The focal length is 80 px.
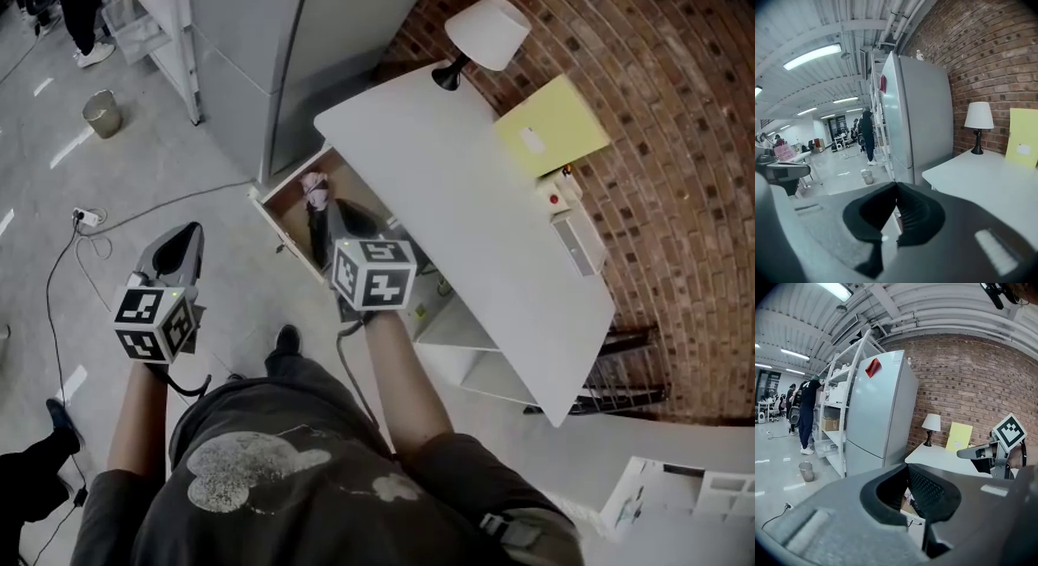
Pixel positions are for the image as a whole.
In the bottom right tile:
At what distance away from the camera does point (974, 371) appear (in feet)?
2.19

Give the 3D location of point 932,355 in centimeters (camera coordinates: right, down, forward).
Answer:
(49.4, -101.4, 93.8)

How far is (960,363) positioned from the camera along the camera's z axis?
0.75 m

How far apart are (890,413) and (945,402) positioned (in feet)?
2.39

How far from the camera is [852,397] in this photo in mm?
767

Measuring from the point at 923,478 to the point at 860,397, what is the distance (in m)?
0.77

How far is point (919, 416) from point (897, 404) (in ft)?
1.71

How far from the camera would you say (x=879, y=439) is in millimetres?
599

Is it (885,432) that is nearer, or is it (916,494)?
(916,494)

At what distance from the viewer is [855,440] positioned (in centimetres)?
73.5

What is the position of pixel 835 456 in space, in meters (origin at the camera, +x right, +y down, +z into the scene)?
(-1.000, 0.525, 1.190)

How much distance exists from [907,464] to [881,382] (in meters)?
0.62

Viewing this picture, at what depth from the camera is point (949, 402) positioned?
0.86 metres

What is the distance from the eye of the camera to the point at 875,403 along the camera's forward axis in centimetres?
61.4

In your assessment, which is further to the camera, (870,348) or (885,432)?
(870,348)

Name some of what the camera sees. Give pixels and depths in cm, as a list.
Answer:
- fridge [880,411]: 59.5 cm
- red tag [873,367]: 60.8 cm

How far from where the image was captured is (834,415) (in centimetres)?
162.2

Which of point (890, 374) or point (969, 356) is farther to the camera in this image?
point (969, 356)
